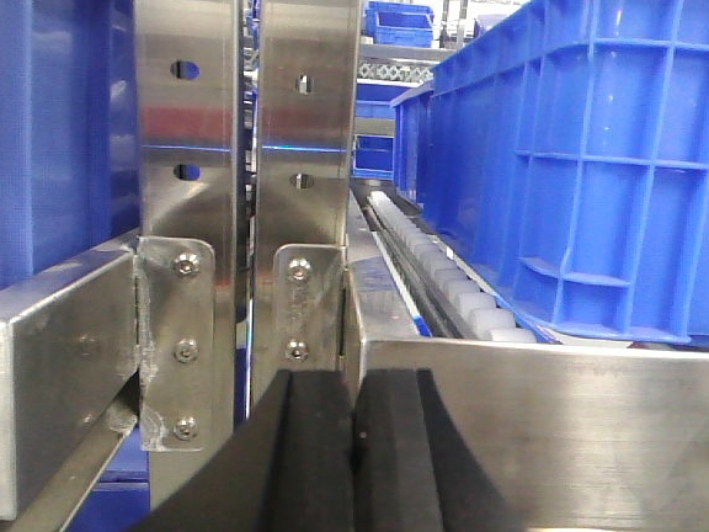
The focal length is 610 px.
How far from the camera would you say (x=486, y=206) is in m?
0.370

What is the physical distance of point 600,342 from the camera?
0.284 meters

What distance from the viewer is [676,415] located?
22.4 centimetres

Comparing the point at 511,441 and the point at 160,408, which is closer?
the point at 511,441

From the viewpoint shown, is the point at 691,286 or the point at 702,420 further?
the point at 691,286

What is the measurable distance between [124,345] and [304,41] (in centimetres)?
17.8

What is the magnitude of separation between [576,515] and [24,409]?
20.0 cm

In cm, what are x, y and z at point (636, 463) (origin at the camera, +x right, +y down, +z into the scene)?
(10.1, 7.1, 22.5)

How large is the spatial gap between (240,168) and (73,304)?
0.109 m

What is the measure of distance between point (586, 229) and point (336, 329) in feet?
0.437

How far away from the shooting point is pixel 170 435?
34.9cm

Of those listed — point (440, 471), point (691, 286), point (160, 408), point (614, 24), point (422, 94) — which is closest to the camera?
point (440, 471)

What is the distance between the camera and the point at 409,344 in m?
0.231

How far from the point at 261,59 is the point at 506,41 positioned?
0.150 m

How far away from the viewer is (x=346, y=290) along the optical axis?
0.324m

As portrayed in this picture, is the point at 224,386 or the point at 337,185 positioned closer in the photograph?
the point at 337,185

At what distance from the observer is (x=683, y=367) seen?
0.724ft

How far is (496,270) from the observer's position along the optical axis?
0.345 meters

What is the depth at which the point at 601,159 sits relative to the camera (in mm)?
265

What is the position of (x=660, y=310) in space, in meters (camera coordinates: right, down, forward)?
(0.140, 0.020, 0.284)

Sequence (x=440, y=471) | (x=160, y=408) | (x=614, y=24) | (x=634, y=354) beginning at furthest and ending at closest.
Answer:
(x=160, y=408) → (x=614, y=24) → (x=634, y=354) → (x=440, y=471)

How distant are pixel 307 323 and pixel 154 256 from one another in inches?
3.58

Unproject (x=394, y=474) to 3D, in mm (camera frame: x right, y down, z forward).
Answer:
(5, 27, 81)
